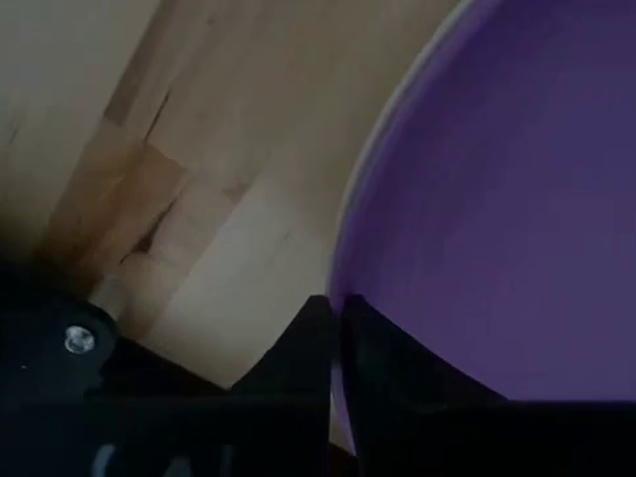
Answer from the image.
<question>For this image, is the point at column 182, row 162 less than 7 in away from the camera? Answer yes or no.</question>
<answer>Yes.</answer>
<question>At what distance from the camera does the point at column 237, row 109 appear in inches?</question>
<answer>4.8 in.</answer>
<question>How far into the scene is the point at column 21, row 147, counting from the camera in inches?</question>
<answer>4.9 in.</answer>
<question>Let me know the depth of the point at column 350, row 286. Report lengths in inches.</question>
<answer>4.8 in.</answer>
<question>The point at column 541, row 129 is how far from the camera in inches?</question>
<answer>4.7 in.</answer>
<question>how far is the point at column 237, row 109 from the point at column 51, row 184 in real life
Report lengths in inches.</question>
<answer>2.5 in.</answer>
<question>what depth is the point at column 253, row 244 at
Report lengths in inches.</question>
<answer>5.6 in.</answer>
